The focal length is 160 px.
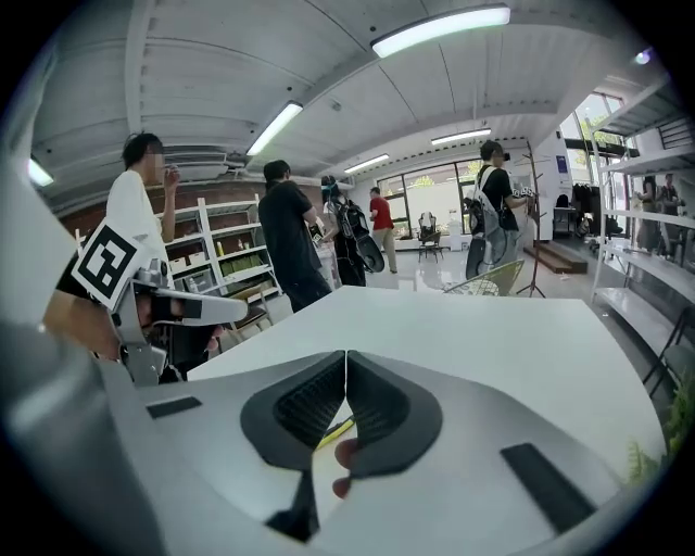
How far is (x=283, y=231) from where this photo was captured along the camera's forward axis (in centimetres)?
91.8

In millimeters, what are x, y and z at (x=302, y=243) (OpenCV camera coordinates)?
(-275, -188, 952)

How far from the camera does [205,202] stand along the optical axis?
255.7 centimetres

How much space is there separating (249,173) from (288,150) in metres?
0.96

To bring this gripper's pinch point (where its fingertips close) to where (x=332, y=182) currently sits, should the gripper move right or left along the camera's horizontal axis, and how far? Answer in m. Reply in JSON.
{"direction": "left", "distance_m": 0.162}

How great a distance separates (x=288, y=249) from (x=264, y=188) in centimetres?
362.0

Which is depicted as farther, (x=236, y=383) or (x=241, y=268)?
(x=241, y=268)

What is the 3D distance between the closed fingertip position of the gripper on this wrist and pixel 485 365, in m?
0.26

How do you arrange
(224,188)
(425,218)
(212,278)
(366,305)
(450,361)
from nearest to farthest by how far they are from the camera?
1. (450,361)
2. (366,305)
3. (212,278)
4. (224,188)
5. (425,218)

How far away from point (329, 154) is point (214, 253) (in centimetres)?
339.4

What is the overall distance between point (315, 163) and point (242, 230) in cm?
256.8

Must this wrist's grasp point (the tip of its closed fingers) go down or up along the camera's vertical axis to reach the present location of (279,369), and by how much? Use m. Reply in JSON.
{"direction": "down", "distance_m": 0.132}

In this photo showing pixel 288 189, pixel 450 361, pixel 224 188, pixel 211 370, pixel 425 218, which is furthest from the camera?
pixel 425 218

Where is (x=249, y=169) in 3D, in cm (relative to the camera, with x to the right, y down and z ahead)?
(-228.6, -242.7, 307.2)

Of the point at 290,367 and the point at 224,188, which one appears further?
the point at 224,188

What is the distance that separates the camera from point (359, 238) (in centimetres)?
179.7

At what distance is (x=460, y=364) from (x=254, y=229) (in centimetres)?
375.3

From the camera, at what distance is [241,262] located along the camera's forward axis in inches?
110.41

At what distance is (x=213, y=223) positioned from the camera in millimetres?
2691

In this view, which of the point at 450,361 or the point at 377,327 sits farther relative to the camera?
the point at 377,327

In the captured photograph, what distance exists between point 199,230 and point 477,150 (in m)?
6.85

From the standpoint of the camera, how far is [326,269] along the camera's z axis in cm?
176.9

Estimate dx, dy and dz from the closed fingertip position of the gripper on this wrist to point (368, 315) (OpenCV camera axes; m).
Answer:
(0.061, 0.055, 0.325)

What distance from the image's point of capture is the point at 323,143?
2.96 meters

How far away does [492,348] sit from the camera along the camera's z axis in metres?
0.22

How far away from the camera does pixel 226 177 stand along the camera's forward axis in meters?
2.66

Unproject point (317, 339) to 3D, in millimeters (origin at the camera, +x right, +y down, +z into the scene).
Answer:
(-72, 150, 366)
